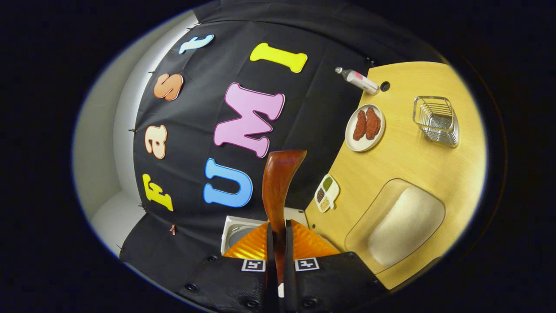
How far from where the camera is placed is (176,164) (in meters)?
0.72

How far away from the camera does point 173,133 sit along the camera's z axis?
65.4cm

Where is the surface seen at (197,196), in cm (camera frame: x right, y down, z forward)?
(-54.2, 28.0, 78.6)

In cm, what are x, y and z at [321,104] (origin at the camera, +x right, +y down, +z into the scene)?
(21.7, -32.1, 63.7)

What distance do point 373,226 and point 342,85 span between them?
2.433 ft

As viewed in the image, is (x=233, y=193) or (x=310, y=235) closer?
(x=310, y=235)

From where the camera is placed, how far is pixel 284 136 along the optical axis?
2.287ft

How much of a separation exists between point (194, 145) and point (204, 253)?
1.05 m

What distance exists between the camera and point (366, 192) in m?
0.38

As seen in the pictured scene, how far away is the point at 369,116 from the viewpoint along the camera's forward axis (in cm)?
41.5

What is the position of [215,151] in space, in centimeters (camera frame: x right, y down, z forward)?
(-35.1, -5.1, 71.0)

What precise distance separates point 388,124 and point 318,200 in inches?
20.09

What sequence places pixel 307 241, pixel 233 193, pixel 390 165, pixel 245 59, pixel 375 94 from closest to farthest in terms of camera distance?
pixel 307 241
pixel 390 165
pixel 375 94
pixel 245 59
pixel 233 193

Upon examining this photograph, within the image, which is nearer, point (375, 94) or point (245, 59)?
point (375, 94)

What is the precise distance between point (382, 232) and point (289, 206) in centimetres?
64.2

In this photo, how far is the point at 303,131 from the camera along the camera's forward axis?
68.8 centimetres

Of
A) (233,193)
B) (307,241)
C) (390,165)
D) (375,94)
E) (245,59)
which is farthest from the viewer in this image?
(233,193)

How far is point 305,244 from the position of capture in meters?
0.09

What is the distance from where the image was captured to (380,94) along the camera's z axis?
37.2cm

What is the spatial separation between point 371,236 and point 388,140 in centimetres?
33.4

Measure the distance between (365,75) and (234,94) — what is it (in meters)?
0.77

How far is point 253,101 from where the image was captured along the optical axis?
62.5 centimetres

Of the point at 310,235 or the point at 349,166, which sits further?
the point at 349,166
